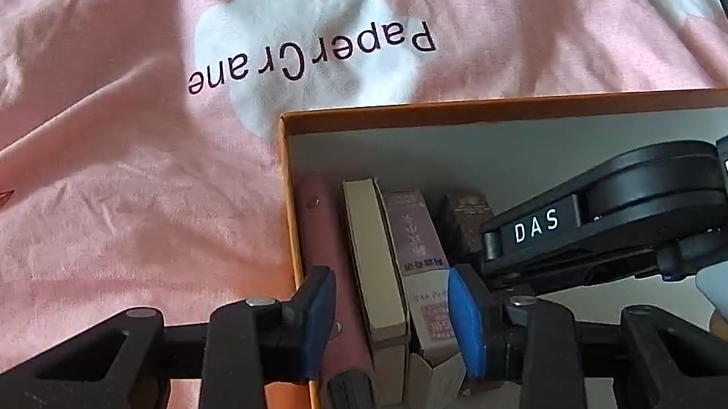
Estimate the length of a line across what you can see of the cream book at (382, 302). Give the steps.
Actual size ≈ 10.5 cm
Edges: (360, 180), (400, 402)
Size in pixels = sqrt((400 - 360)^2 + (402 - 180)^2) = 226 px
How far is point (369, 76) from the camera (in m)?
0.36
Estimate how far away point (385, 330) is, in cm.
20.2
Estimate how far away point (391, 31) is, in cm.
36.1
